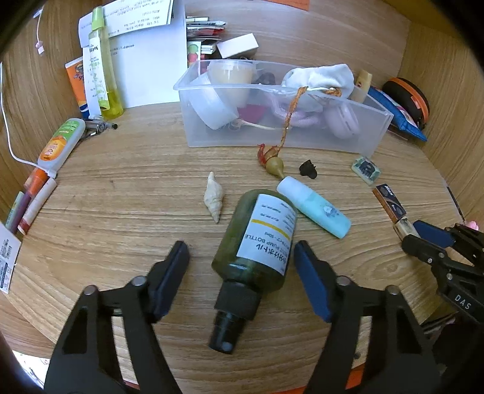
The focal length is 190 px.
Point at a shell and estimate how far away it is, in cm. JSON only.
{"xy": [214, 193], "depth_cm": 14.3}
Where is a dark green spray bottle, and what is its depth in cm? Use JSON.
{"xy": [251, 259], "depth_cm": 8.4}
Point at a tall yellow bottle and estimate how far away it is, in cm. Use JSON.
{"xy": [106, 104], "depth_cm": 22.4}
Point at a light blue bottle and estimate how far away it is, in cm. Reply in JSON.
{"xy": [305, 198], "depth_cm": 14.5}
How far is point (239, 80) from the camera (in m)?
0.20
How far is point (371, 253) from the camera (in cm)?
12.9
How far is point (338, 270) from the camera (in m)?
0.12
